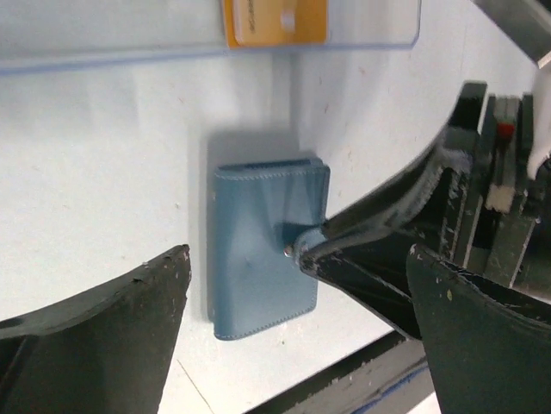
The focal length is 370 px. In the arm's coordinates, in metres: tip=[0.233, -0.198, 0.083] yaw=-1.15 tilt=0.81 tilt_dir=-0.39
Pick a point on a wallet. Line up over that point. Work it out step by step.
Wallet: at (269, 209)
Going straight down, the gripper lands at: (225, 210)
Error right in the image ≈ 0.027 m
Error up in the image ≈ -0.004 m
Image right, in the arm's axes = (cos(yaw), sin(yaw)) = (cos(-1.15), sin(-1.15)) = (0.408, -0.913)
Image up, in the arm's axes = (-sin(yaw), cos(yaw)) = (0.913, 0.408)
Move = error right * image right + error up * image up = 0.027 * (0.408, -0.913) + (-0.004) * (0.913, 0.408) = (0.007, -0.026) m
New position = tip + move = (0.233, -0.198) + (0.007, -0.026) = (0.240, -0.224) m
Distance to move = sqrt(0.007^2 + (-0.026)^2) = 0.027 m
Lined up already (within 0.02 m)? 0.027 >= 0.02, so no
